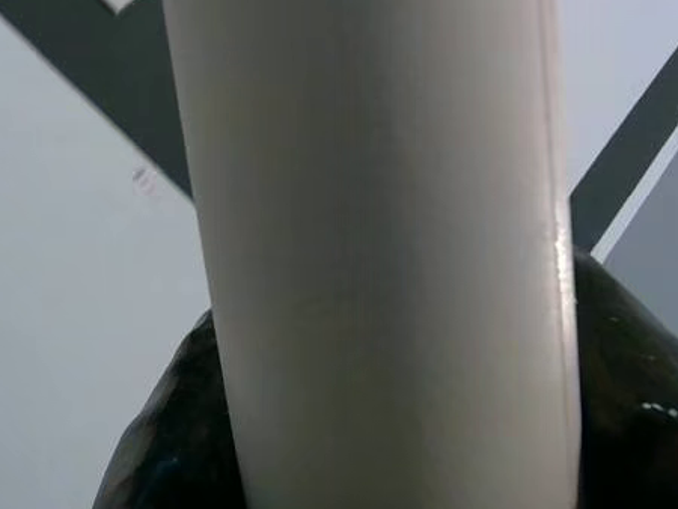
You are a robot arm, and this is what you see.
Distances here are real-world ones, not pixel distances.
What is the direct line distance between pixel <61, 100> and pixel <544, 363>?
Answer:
Around 563 mm, point to point.
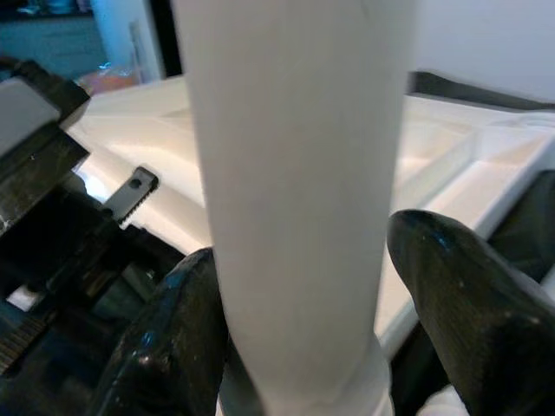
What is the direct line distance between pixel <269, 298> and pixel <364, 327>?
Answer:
Around 22 mm, point to point.
